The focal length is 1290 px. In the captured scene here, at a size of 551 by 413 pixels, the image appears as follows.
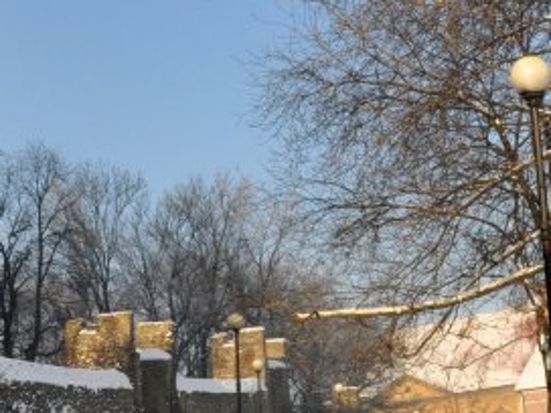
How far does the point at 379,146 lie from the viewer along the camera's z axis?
14.3 metres

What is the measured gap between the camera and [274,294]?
1620 cm

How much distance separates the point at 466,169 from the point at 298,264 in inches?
156

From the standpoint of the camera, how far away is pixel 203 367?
2379 inches

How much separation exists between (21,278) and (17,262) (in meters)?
1.13

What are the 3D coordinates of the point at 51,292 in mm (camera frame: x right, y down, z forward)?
(-10699, 4115, 61456)

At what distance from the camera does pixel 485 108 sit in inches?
569

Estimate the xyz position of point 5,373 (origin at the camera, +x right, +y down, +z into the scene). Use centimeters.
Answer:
(-657, 406, 3123)

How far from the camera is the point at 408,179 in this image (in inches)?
586

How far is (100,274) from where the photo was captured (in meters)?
63.6

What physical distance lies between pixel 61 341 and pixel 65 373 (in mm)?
27901

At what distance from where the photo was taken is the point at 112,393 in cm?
3707

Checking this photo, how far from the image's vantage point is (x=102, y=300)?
208ft

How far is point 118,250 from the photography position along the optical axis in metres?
64.5

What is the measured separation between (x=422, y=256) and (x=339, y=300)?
1.37m

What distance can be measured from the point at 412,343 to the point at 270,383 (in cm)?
3096

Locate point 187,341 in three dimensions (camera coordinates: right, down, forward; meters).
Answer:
(-4.16, 6.35, 60.79)
